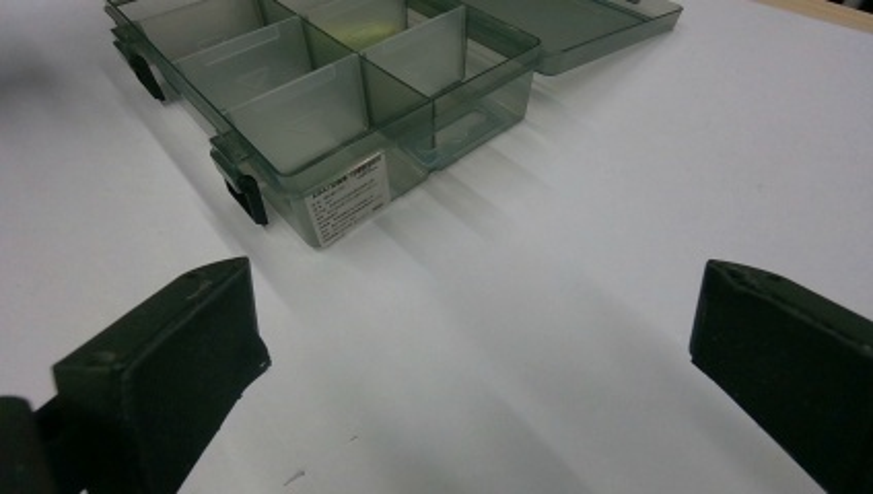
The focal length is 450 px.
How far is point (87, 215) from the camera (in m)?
0.193
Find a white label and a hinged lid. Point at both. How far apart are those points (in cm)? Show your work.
White label: at (340, 204), depth ≈ 16.9 cm
Hinged lid: at (583, 29), depth ≈ 28.0 cm
Offset in the image plane ≈ 17.6 cm
Depth offset = 28.0 - 16.9 = 11.1 cm
Straight-line distance = sqrt(offset in the image plane^2 + depth offset^2) = sqrt(17.6^2 + 11.1^2) = 20.8 cm
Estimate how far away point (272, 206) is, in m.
0.191
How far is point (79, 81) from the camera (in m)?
0.258
